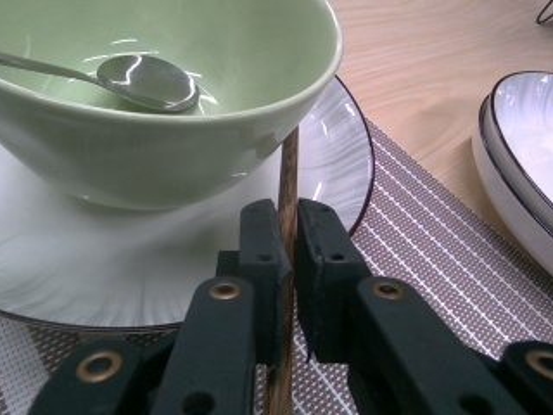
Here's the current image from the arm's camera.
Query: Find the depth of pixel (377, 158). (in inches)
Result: 8.2
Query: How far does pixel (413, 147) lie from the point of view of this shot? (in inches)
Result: 8.9
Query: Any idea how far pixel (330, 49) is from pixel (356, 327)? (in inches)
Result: 3.4
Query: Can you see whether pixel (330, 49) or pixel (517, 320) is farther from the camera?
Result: pixel (517, 320)
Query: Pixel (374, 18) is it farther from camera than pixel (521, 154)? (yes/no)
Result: yes
